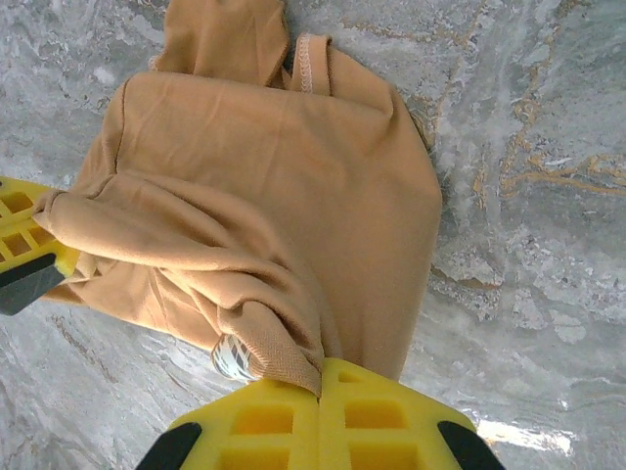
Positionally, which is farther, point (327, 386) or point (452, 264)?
point (452, 264)

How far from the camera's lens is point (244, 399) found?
7.2cm

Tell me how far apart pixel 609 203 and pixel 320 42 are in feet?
0.540

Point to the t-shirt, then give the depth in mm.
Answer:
(264, 167), 200 mm

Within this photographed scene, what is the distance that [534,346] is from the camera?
0.594ft

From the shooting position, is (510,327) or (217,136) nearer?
(510,327)

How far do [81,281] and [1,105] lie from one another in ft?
1.231

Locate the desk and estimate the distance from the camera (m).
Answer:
(528, 148), 0.177 m

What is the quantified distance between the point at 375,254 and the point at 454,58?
0.107 meters

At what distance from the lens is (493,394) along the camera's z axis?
192 mm

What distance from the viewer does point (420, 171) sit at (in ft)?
0.631

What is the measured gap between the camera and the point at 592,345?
16.9 centimetres

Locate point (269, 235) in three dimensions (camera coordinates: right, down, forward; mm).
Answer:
(-18, 0, 154)

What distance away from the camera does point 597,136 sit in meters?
0.164

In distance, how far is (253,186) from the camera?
0.198 metres

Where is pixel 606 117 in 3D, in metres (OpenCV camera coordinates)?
(0.125, -0.050, 0.162)

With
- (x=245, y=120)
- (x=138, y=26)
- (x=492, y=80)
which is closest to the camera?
(x=492, y=80)

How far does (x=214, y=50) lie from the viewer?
0.226 meters

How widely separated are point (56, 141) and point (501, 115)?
411 mm
